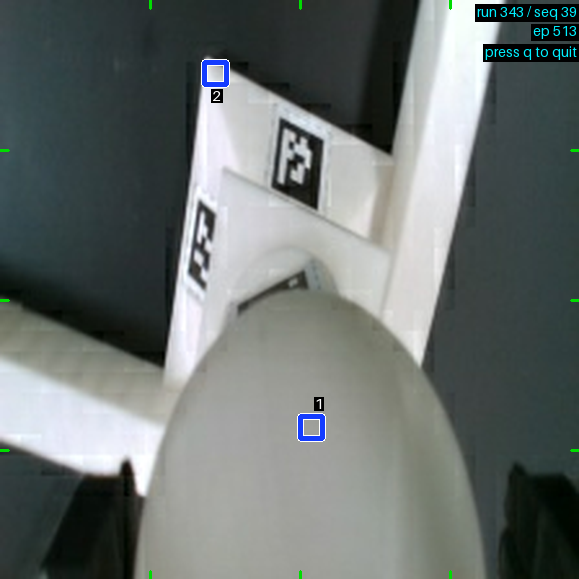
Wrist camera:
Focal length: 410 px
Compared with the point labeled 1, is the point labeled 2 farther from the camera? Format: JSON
{"result": true}

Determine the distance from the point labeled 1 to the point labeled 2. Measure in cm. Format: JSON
{"result_cm": 13.4}

